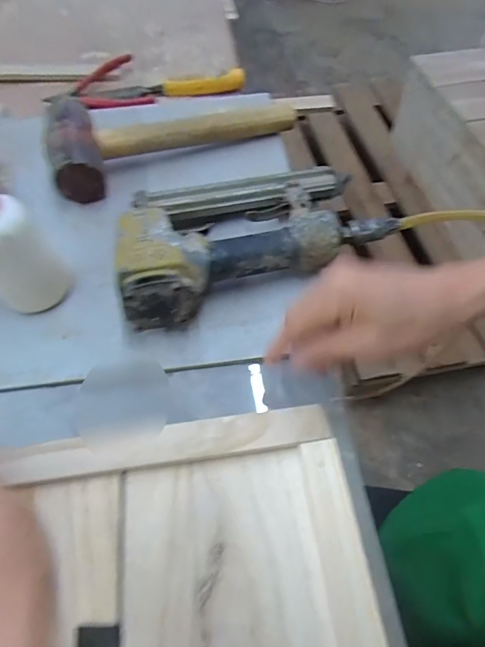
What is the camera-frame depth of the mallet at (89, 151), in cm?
47.8
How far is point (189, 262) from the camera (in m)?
0.353
